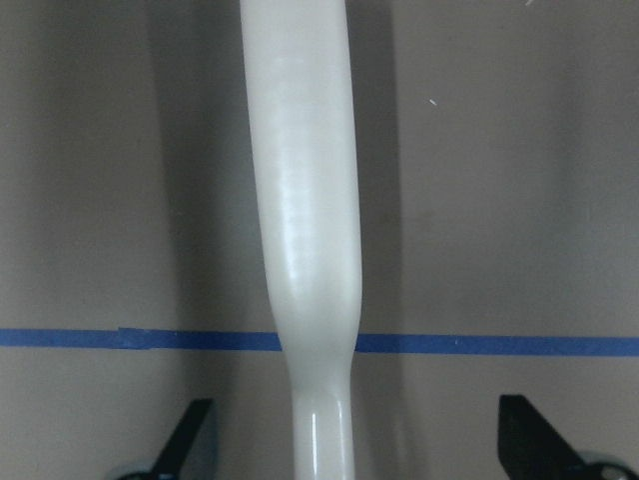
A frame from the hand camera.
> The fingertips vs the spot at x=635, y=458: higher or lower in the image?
higher
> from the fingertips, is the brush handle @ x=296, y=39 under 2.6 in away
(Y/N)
N
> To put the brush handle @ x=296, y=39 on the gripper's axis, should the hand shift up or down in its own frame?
up
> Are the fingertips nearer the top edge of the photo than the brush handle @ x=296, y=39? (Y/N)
N
